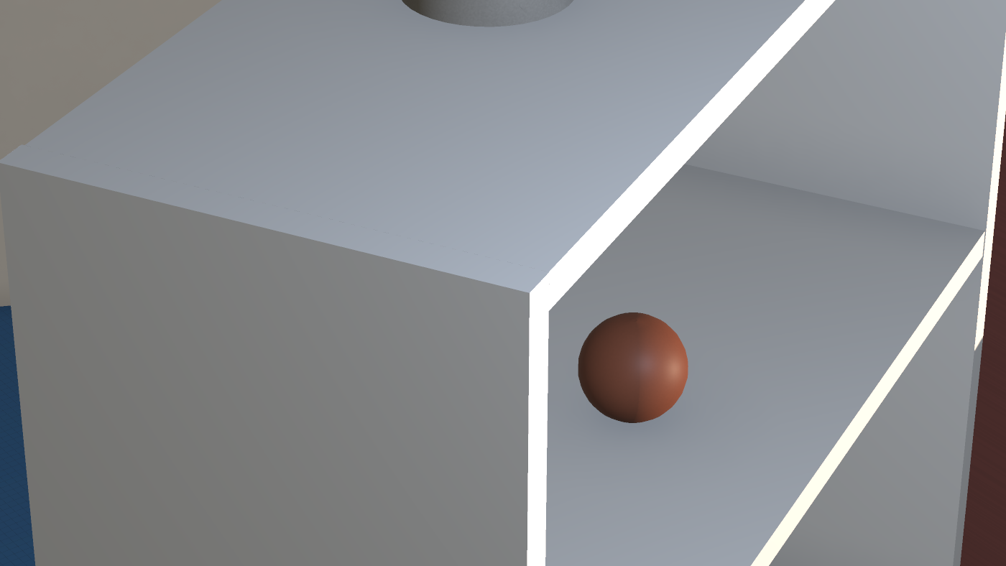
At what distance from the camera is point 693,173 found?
1316 mm

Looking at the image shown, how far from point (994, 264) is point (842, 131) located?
1.124 ft

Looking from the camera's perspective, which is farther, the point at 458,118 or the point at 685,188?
the point at 685,188

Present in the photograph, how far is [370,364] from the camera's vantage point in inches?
32.80

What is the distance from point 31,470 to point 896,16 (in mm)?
486

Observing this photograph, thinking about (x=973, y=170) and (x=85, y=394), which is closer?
(x=85, y=394)

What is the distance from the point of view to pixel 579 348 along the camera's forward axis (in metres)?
1.185

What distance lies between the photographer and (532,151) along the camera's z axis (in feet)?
2.853

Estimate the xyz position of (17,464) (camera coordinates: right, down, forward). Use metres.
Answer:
(-0.567, 0.212, 3.407)

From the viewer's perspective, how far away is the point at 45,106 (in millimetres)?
3594

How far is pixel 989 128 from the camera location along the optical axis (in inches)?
49.07

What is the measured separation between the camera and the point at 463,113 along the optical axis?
2.923 feet

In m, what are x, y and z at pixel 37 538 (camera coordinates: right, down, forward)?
(-0.148, 0.081, 0.928)

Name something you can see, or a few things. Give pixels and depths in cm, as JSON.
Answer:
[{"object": "ball", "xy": [633, 368], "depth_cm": 110.9}]

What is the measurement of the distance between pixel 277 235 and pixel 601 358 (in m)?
0.308

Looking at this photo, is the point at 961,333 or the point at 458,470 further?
the point at 961,333

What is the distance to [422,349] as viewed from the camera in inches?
32.36

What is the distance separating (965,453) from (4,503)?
2161 millimetres
